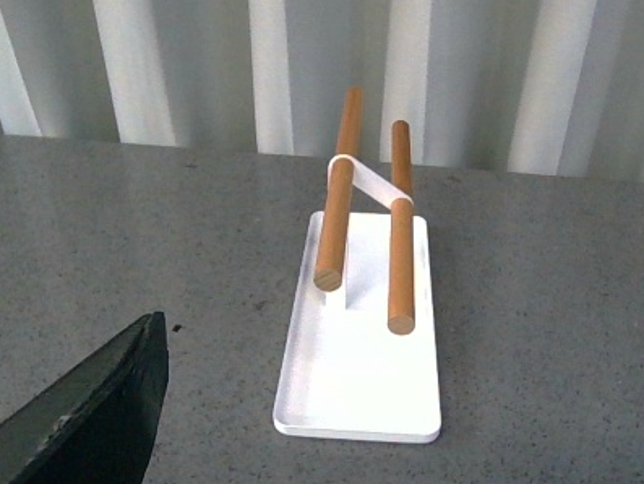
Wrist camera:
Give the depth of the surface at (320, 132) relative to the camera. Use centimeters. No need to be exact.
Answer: 72 centimeters, roughly.
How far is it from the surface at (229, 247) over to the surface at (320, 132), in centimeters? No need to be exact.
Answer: Approximately 20 centimeters.
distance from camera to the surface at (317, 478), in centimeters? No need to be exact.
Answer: Its depth is about 39 centimeters.
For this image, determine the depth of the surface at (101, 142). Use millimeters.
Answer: The camera is 750 millimeters from the surface at (101, 142).
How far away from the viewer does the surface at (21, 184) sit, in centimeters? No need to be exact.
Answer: About 67 centimeters from the camera.
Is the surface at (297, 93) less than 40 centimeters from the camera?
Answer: no
